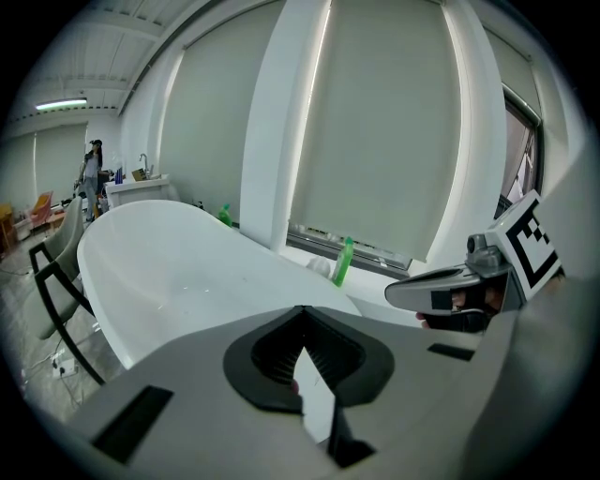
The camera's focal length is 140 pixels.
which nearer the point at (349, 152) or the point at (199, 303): the point at (349, 152)
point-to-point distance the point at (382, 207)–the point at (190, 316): 1.128 m
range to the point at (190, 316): 0.594 m
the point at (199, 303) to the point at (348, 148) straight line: 1.137 m
